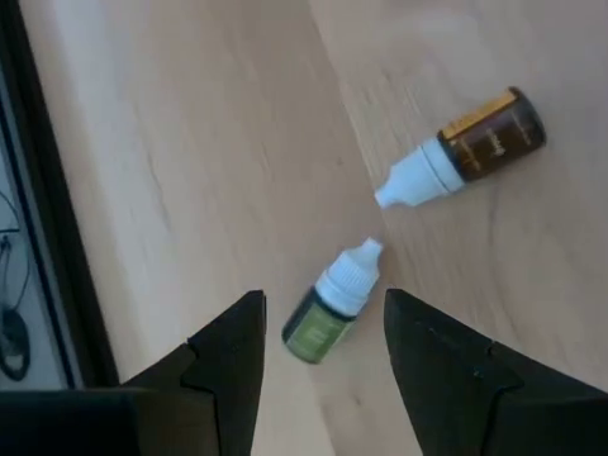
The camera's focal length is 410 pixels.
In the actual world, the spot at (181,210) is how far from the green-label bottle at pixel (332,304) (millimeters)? ~86 mm
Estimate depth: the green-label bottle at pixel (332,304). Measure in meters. ~0.137 m
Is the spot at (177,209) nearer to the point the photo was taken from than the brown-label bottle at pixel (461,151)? no
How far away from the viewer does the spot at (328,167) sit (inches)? ~6.0 in
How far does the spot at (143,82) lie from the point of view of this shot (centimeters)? ~18.9 cm
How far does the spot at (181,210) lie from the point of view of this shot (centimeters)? ~18.3 cm
